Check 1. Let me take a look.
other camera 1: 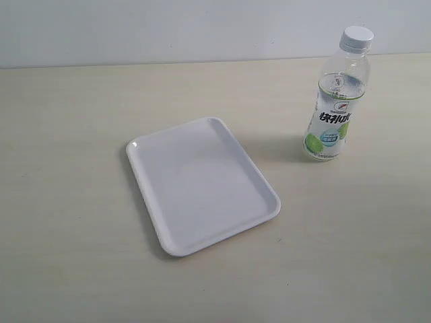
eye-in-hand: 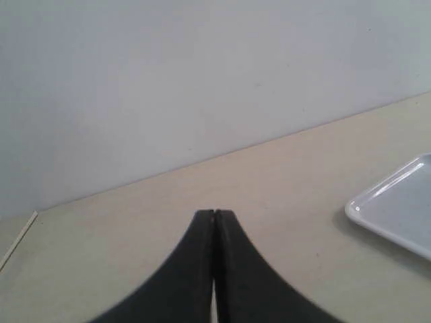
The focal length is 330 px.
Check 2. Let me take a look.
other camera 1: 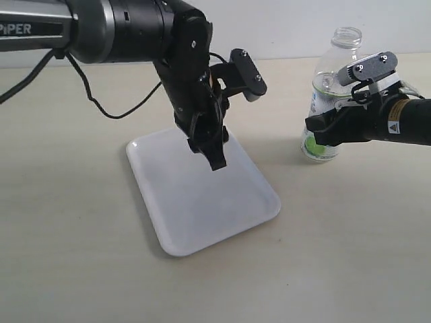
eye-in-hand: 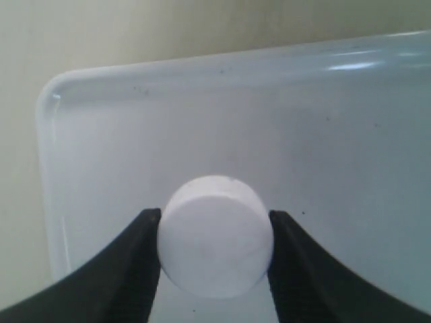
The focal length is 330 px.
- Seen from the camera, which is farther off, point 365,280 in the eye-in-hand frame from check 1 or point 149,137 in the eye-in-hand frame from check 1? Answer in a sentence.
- Point 149,137 in the eye-in-hand frame from check 1 is further away.
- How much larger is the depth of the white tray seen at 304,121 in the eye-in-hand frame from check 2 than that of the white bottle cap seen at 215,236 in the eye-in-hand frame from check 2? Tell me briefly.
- 81 mm behind.
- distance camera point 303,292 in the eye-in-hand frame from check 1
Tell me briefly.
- Around 349 mm.
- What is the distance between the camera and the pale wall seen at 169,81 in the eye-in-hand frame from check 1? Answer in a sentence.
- The camera is 631 mm from the pale wall seen at 169,81 in the eye-in-hand frame from check 1.
